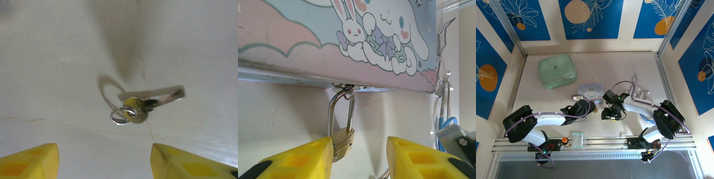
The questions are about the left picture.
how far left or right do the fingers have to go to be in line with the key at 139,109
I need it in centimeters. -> Just about 1.9 cm right.
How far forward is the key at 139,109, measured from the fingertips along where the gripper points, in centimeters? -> 1.2 cm forward.
